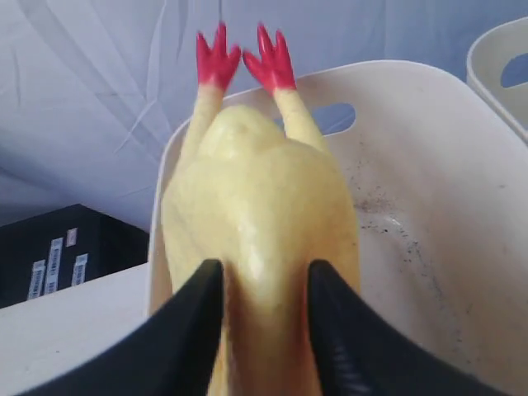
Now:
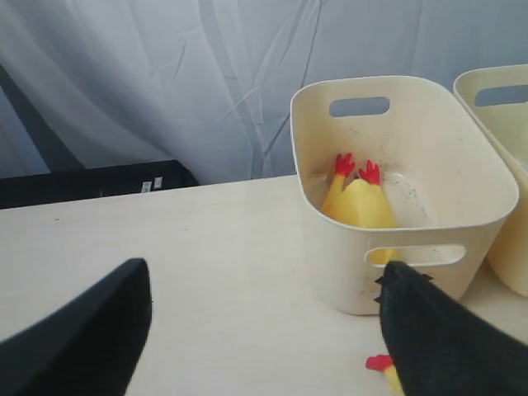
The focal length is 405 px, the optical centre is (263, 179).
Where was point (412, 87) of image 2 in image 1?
[390, 79]
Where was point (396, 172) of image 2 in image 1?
[382, 214]
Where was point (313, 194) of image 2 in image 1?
hidden
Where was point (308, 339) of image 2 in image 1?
out of view
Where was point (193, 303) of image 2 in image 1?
out of view
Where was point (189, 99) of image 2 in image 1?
[57, 133]
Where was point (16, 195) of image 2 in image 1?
out of view
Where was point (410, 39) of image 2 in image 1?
out of view
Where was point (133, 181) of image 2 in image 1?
[40, 238]
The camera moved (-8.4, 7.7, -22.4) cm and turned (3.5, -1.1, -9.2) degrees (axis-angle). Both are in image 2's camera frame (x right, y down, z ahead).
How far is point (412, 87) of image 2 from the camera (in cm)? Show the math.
Match in image 1: (390, 79)
Lens distortion: small
Corrected for the turn = (390, 79) rotated by (-3.5, 1.1, 9.2) degrees = (409, 126)
Shift in y = 126 - 87 = 39 px
Pixels from centre = 126 - 179 = -53 px
Depth = (focal length × move down - pixels from centre × move ahead) / shift = (405 × 7.7 - (-53) × (-22.4)) / 39 = (3118.5 - 1187.2) / 39 = 1931.3 / 39 = 49.5 cm
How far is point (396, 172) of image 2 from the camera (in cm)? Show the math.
Match in image 1: (382, 214)
Lens distortion: small
Corrected for the turn = (382, 214) rotated by (-3.5, 1.1, 9.2) degrees = (382, 259)
Shift in y = 259 - 172 = 87 px
Pixels from centre = 259 - 179 = 80 px
Depth = (focal length × move down - pixels from centre × move ahead) / shift = (405 × 7.7 - 80 × (-22.4)) / 87 = (3118.5 - (-1792)) / 87 = 4910.5 / 87 = 56.4 cm
